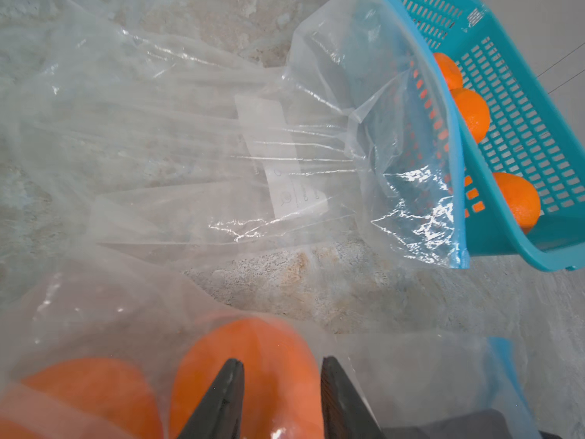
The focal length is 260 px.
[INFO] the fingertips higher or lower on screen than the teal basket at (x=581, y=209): Lower
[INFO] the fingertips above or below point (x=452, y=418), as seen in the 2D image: Above
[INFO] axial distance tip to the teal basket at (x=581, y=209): 8.3 inches
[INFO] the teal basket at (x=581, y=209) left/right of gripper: Right
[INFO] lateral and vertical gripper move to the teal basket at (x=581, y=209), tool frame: Right 13.6 inches, then down 1.8 inches
